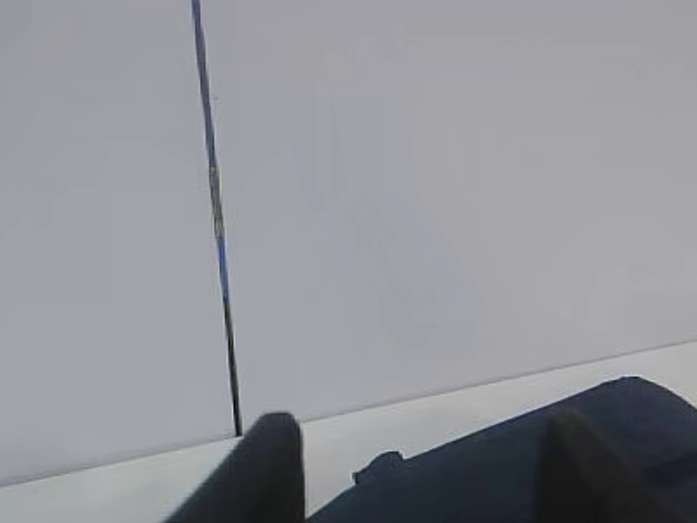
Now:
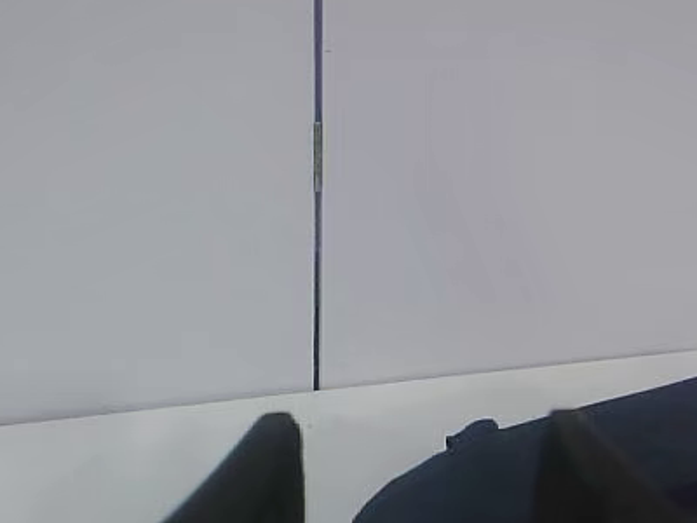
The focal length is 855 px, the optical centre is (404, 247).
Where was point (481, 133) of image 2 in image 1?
[378, 166]
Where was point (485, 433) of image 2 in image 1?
[390, 465]
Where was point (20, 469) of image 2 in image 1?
out of view
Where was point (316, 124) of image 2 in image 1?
[210, 171]
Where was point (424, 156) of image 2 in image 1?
[323, 193]
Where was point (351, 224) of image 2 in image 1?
[256, 266]
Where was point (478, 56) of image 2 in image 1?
[366, 93]
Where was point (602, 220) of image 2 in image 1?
[504, 241]
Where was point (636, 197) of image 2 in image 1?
[535, 216]
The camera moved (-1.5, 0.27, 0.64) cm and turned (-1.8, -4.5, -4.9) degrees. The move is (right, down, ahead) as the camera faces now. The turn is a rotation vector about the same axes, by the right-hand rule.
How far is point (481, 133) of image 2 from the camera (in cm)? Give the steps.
Match in image 1: (378, 166)
Lens distortion: small
With the camera's turn undone = (378, 166) rotated by (1.8, 4.5, 4.9) degrees = (453, 140)
Disparity in x = 453 - 481 = -28 px
Pixels from centre = 453 - 404 = 49 px
Depth = (focal length * move right - pixels from centre * move ahead) / disparity = (855 * (-1.5) - 49 * 0.64) / (-28) = (-1282.5 - 31.36) / (-28) = -1313.86 / (-28) = 46.9 cm
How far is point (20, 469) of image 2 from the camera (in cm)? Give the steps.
Match in image 1: out of view, so can't triangulate
Depth by eye ≈ 48.2 cm
